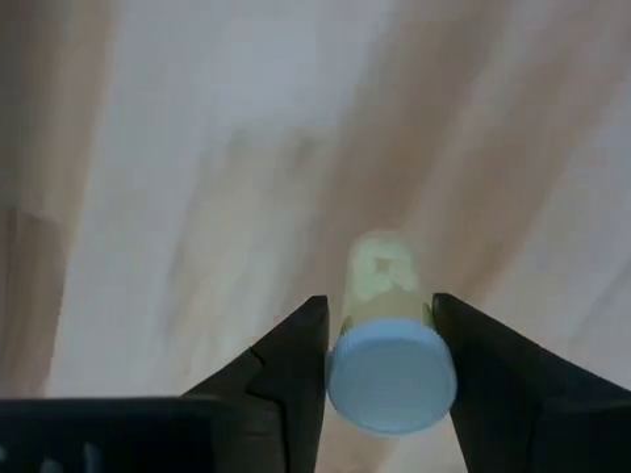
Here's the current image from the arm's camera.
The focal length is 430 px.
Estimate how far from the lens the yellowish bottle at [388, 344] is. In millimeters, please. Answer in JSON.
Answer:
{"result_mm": 75}
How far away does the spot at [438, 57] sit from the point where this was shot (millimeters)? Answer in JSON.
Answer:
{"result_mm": 146}
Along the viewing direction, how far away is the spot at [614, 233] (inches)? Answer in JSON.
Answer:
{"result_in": 6.2}
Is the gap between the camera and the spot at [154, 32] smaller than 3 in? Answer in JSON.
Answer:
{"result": false}
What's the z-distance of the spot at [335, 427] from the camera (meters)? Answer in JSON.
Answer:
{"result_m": 0.208}
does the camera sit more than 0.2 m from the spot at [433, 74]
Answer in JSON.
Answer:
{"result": false}
